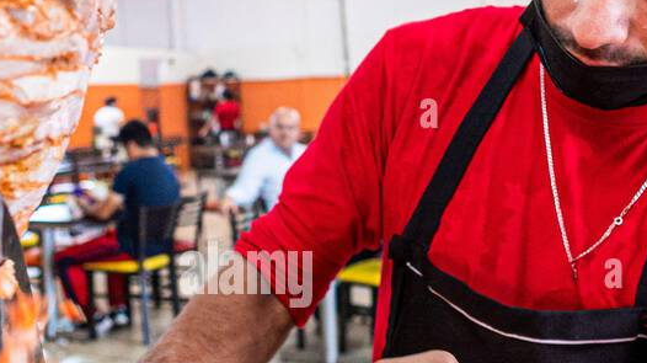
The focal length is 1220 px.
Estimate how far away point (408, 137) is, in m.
1.160
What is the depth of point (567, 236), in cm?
107.6
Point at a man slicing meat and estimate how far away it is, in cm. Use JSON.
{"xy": [565, 351], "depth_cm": 105.0}
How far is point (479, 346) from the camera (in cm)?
109.3
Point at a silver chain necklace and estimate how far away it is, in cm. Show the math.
Pixel: (557, 197)
Edge pixels: (543, 60), (608, 236)
Apparent span = √((608 - 543)² + (236 - 60)²) = 188 px
True span ≈ 16.6 cm
Depth = focal length · true span / apparent span = 1220 · 16.6 / 188 = 107.7 cm
